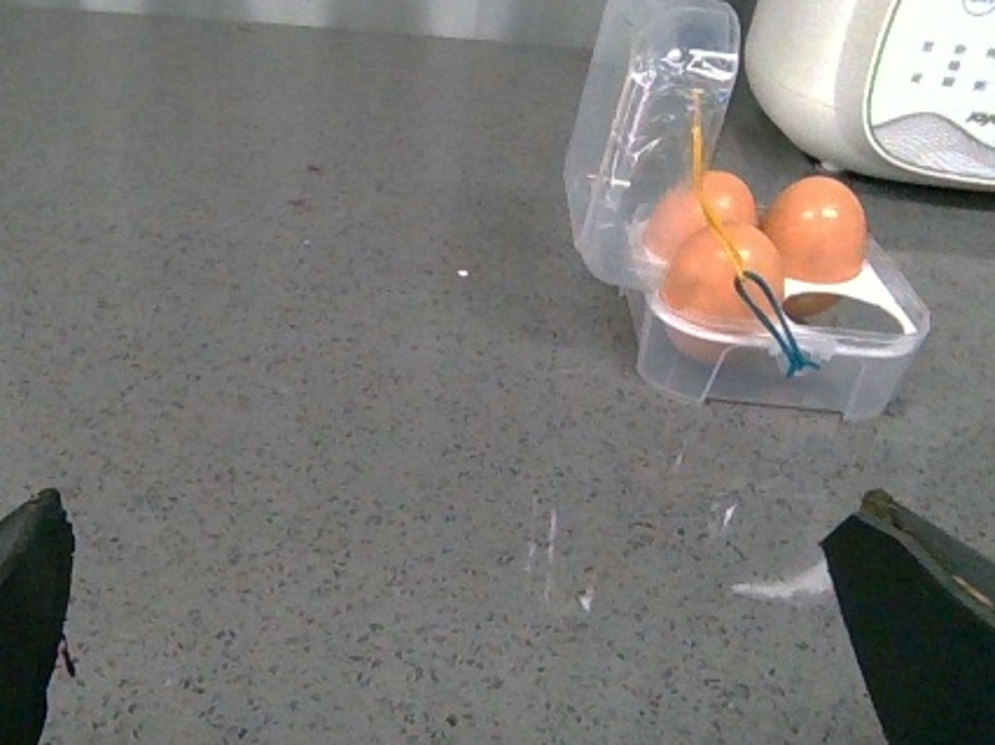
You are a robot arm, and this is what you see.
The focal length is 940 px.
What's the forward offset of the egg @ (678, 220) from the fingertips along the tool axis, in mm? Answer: That'd be 237 mm.
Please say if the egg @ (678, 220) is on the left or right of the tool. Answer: Right, judging by the image.
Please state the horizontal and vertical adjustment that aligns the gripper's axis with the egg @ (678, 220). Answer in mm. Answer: Move 105 mm right and 66 mm down.
